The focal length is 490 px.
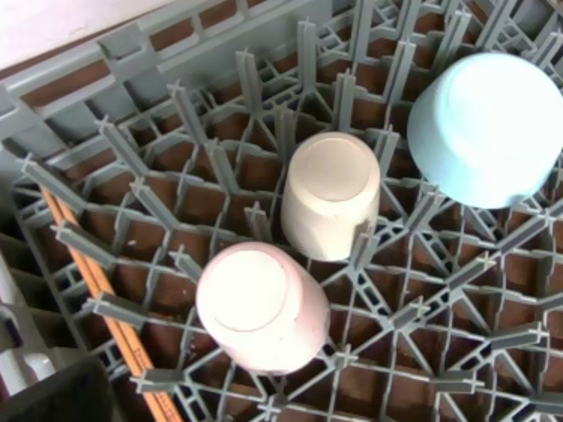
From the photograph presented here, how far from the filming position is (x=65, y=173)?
16.63 inches

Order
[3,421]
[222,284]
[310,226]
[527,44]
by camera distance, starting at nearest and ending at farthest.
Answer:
[3,421] < [222,284] < [310,226] < [527,44]

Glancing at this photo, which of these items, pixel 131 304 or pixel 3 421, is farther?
pixel 131 304

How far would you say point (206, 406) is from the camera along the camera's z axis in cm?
35.1

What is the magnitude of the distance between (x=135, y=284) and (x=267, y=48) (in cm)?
22.6

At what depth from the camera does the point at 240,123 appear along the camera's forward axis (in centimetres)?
42.8

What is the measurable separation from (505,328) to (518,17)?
28.4 centimetres

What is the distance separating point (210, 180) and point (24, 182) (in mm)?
145

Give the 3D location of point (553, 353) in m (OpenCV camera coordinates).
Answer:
(0.207, 0.109, 0.346)

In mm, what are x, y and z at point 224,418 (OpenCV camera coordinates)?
(-39, 147, 350)

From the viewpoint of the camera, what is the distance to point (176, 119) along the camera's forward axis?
0.431 meters

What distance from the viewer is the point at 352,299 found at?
366mm

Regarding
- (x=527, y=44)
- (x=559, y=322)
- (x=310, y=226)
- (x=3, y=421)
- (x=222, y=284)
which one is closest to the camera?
(x=3, y=421)

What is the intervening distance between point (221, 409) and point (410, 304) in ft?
0.509

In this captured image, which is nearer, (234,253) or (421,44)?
(234,253)

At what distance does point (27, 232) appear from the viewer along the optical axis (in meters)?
0.397

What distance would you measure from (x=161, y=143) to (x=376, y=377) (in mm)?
254

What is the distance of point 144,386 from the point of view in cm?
33.6

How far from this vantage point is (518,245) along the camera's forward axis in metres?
0.370

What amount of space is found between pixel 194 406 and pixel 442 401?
7.10 inches

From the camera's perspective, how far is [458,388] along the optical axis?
32.8 centimetres

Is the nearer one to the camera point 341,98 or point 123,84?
point 341,98

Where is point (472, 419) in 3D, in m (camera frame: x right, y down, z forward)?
(0.141, 0.154, 0.341)
